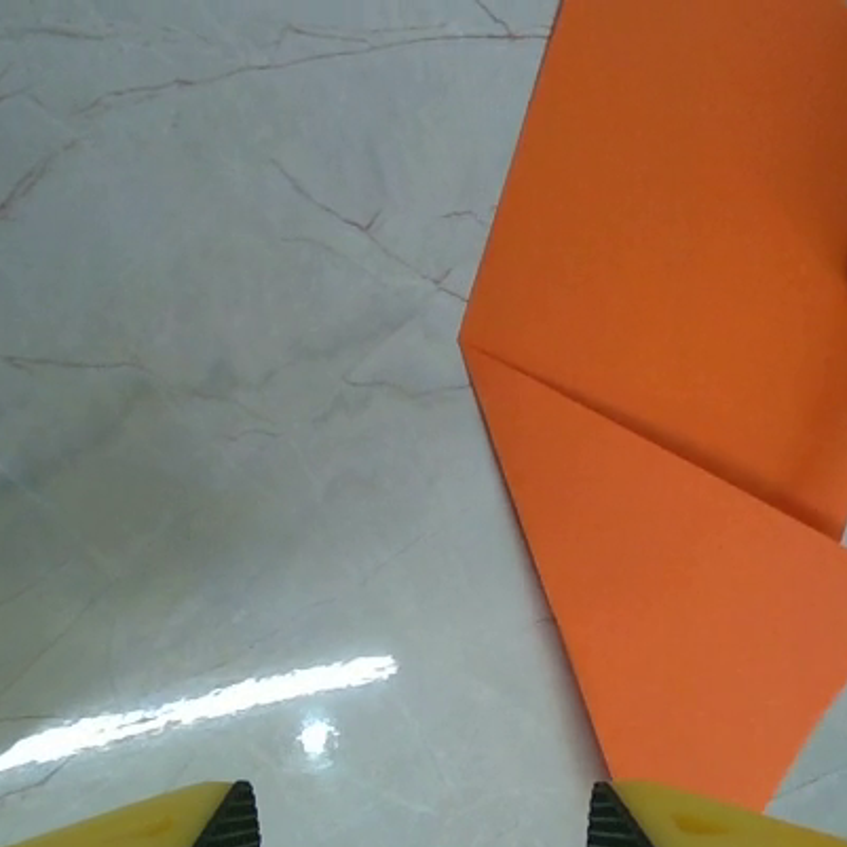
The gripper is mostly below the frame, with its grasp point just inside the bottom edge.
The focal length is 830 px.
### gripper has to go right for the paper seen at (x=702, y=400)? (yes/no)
yes

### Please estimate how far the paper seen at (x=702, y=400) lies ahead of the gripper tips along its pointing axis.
8.9 centimeters

